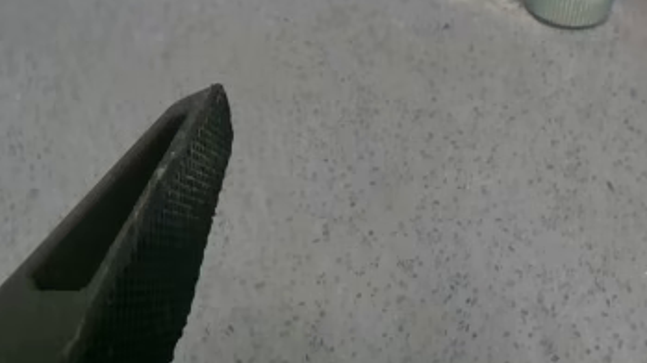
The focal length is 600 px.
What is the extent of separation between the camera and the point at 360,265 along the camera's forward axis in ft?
1.082

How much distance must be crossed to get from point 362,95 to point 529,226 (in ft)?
0.503

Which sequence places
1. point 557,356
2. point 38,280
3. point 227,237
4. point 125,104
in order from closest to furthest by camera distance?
point 38,280 → point 557,356 → point 227,237 → point 125,104

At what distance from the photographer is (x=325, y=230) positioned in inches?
13.73

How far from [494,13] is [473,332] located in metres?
0.284

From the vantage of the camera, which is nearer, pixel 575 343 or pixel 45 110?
pixel 575 343

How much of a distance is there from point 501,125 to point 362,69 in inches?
4.48

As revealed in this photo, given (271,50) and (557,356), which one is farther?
(271,50)

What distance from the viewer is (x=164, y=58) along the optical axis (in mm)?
472

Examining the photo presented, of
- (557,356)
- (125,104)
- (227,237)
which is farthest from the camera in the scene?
(125,104)

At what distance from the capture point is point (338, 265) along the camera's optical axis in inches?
13.05

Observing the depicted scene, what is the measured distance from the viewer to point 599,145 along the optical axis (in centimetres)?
36.8

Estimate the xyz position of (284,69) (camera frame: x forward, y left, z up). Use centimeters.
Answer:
(45.0, 2.7, 8.4)

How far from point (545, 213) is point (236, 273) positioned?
0.178 metres

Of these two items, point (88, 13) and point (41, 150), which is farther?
point (88, 13)

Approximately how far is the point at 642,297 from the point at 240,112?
27.7 centimetres

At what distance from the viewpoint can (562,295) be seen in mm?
304

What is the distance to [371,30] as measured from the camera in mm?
471

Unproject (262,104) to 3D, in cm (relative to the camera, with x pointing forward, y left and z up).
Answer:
(42.5, 4.1, 5.4)

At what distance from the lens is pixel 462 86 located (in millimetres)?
418

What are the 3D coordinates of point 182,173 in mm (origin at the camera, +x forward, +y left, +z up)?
(101, 22, 2)

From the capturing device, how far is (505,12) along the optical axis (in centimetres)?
47.3

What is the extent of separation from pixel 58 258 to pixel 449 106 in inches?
13.76
